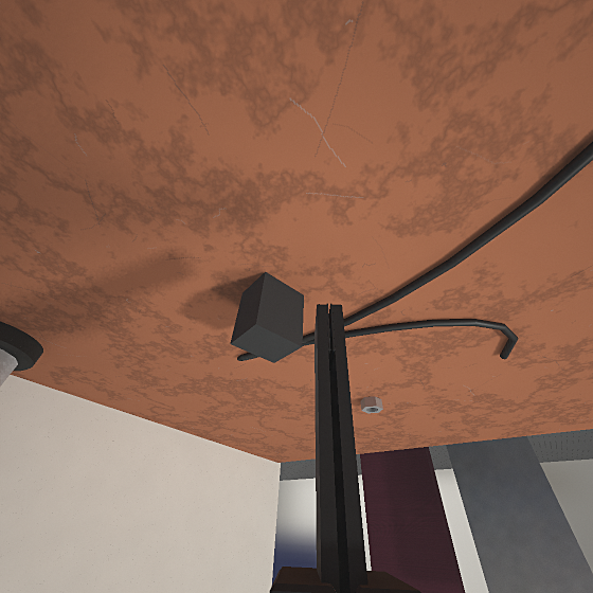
the block located at 269,319 depth (from camera) ... 19 centimeters.
the nut located at 372,402 depth (from camera) ... 37 centimeters.
proximity winner point 376,513 vs point 525,468 ... Point 525,468.
